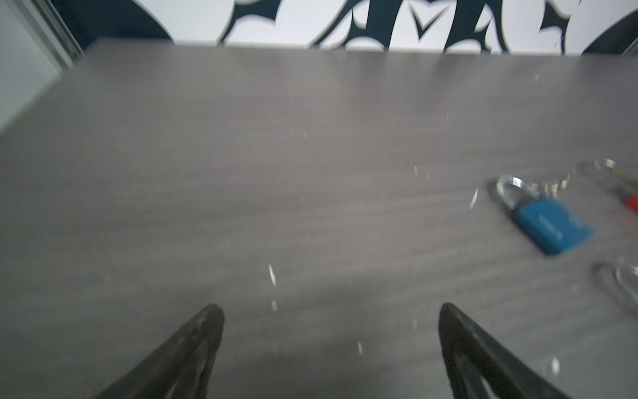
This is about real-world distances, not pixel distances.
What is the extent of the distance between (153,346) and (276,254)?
0.257 feet

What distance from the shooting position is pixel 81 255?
146 millimetres

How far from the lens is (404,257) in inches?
6.50

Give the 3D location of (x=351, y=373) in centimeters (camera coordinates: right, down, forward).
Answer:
(1.3, 9.3, 12.1)

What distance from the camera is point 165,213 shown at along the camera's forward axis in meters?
0.171

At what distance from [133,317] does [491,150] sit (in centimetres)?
34.5

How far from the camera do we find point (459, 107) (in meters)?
0.311

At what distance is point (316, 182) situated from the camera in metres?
0.204

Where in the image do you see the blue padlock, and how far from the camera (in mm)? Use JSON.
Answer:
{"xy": [548, 224], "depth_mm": 177}

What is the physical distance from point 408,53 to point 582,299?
1.385 ft

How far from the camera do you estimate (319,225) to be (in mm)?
176

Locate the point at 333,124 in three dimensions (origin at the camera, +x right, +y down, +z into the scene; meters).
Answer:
(0.007, -0.072, 0.261)

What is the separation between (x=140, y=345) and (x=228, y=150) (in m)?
0.152

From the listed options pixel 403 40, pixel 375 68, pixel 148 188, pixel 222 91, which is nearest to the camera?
pixel 148 188

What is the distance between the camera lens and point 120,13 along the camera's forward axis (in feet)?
1.094

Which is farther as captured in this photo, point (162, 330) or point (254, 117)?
point (254, 117)

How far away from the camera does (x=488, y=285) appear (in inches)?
6.22

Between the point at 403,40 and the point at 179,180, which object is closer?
the point at 179,180
